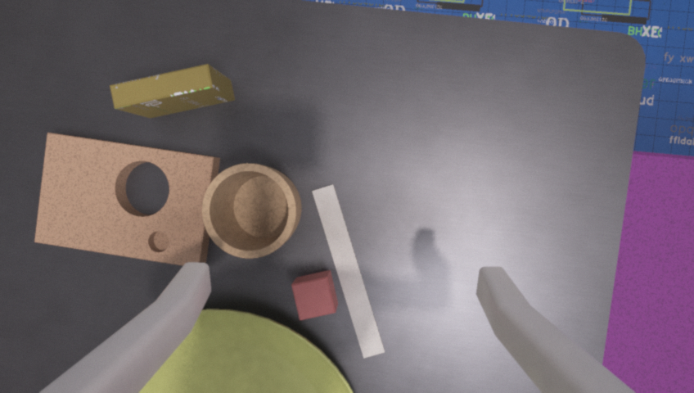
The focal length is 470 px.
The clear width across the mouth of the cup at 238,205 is 40 millimeters.
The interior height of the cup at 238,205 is 34 millimeters.
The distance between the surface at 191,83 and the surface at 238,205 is 73 millimeters.
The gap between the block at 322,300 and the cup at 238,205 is 22 millimeters.
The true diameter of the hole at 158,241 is 12 millimeters.
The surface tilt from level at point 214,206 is 89°.
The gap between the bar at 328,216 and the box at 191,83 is 69 millimeters.
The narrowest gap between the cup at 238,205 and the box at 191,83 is 40 millimeters.
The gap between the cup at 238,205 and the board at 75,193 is 9 millimeters.
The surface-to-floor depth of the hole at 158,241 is 7 millimeters.
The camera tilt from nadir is 4°.
